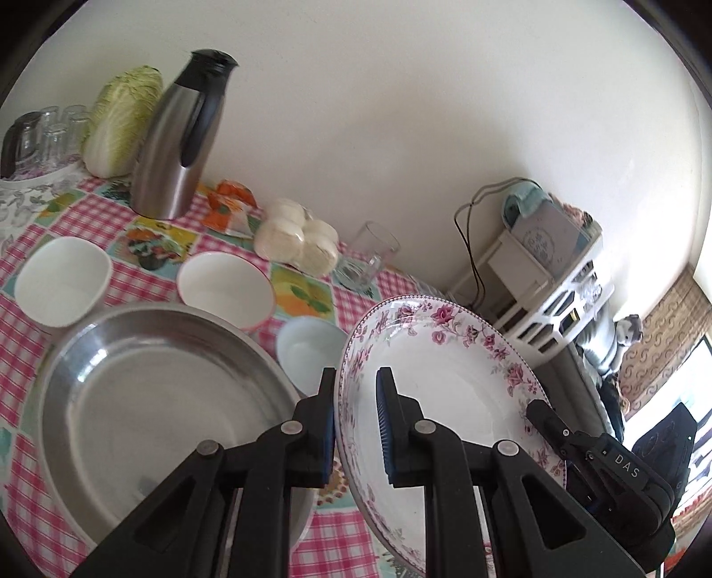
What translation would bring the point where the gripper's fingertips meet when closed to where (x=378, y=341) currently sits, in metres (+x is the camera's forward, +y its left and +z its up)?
(0.025, -0.014, 0.014)

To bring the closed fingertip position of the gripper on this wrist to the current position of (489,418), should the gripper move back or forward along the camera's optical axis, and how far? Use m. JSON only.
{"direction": "forward", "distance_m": 0.038}

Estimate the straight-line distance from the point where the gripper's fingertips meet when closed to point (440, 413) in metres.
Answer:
0.067

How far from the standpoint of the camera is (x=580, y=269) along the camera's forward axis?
48.9 cm

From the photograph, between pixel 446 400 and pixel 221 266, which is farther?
pixel 221 266

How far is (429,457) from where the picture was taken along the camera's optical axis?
69mm

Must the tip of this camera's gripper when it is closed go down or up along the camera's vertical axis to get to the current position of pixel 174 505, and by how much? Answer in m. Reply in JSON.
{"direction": "down", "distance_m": 0.017}

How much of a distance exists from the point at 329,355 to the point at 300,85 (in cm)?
50.7

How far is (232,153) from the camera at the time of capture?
0.471 meters

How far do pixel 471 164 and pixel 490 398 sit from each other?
0.610 metres

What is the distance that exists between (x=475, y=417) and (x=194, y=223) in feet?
1.537

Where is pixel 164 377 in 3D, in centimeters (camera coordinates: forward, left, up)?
(18.9, 16.5, -6.2)

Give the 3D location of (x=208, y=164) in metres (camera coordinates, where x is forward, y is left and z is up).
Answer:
(0.472, 0.318, 0.307)

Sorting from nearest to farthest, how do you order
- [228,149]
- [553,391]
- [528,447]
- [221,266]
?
[528,447] < [221,266] < [228,149] < [553,391]

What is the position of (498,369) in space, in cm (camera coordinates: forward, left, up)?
(18.9, -11.2, -5.0)

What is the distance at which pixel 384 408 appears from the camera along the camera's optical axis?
94 mm

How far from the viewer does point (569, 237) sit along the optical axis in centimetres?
49.6

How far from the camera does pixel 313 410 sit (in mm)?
89

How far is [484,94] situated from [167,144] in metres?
0.653

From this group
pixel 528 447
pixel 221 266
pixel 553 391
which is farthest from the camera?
pixel 553 391

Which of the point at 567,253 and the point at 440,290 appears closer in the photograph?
the point at 567,253

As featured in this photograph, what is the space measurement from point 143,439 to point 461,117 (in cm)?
76.0

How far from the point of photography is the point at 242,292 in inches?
12.37

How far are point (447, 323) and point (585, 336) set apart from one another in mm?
1128

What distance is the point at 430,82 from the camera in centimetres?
42.5

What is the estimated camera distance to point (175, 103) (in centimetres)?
23.6

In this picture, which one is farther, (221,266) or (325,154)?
(325,154)
